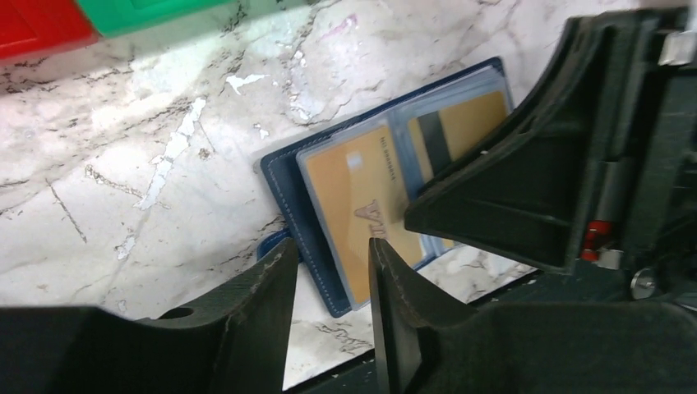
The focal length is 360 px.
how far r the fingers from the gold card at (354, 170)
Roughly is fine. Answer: 5 centimetres
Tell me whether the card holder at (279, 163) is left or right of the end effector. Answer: left
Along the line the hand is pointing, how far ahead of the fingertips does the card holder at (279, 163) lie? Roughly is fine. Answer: 5 centimetres
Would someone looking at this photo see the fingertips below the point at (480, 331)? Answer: no
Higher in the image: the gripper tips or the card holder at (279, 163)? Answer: the card holder at (279, 163)
